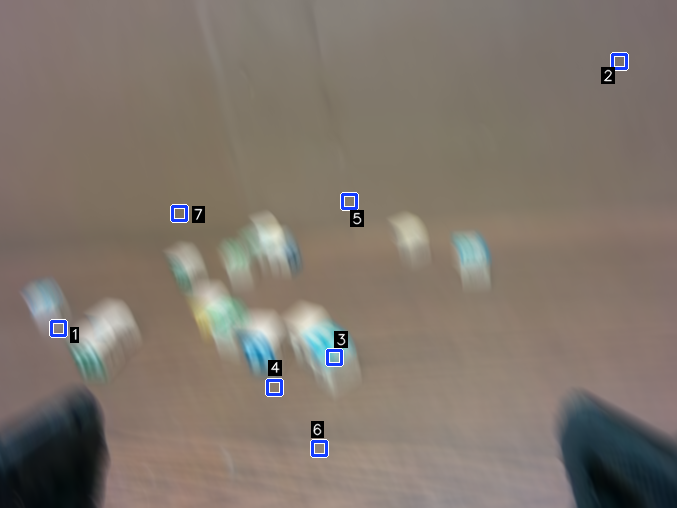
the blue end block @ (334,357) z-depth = 365 mm
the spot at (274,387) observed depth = 387 mm
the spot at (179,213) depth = 727 mm
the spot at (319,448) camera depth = 320 mm
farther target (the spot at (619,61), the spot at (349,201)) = The spot at (349,201)
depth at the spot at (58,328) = 548 mm
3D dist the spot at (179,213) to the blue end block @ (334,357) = 463 mm
